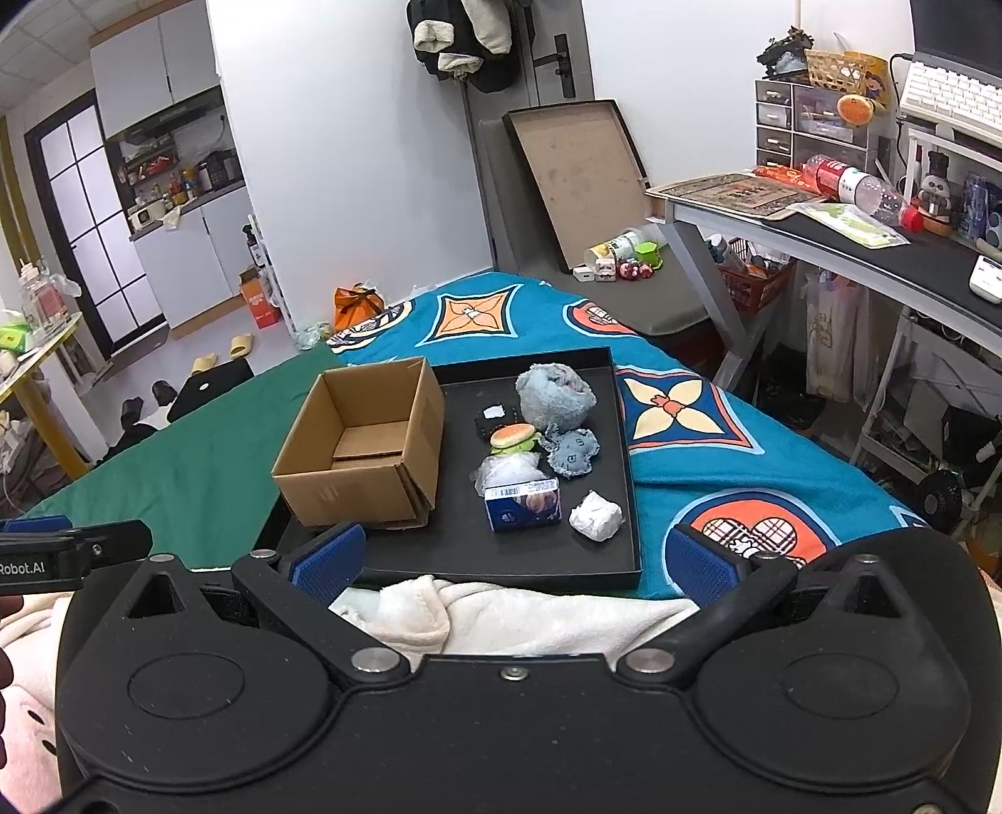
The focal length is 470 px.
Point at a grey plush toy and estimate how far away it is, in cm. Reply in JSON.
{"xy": [555, 394], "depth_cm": 52.0}
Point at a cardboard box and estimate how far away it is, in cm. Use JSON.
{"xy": [360, 450], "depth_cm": 57.5}
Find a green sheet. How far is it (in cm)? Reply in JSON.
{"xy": [200, 484], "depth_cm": 59.6}
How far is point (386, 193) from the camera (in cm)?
164.0
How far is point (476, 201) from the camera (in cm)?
183.5
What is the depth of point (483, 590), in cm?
38.4
